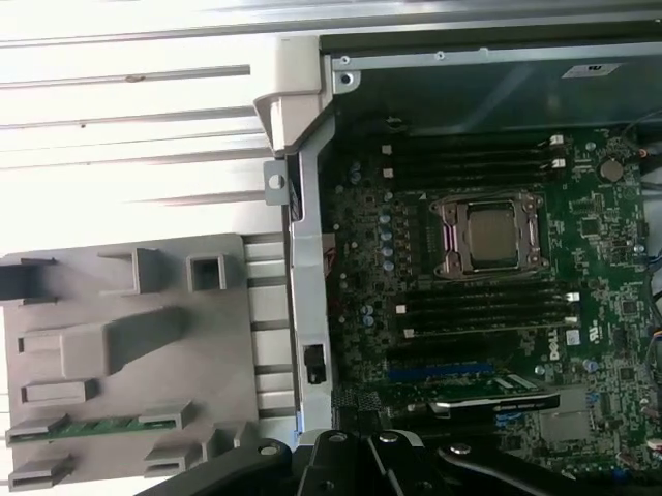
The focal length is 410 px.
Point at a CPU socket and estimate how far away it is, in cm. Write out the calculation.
Pixel: (490, 229)
Endpoints: (443, 238), (536, 232)
Apparent span = √((536 − 443)² + (238 − 232)²) = 93 px
Physical span ≈ 8.3 cm
Distance = focal length × physical span / apparent span = 410 × 8.3 / 93 = 36.6 cm
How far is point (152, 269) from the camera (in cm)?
35.3
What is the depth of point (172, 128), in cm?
37.7
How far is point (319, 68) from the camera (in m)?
0.21
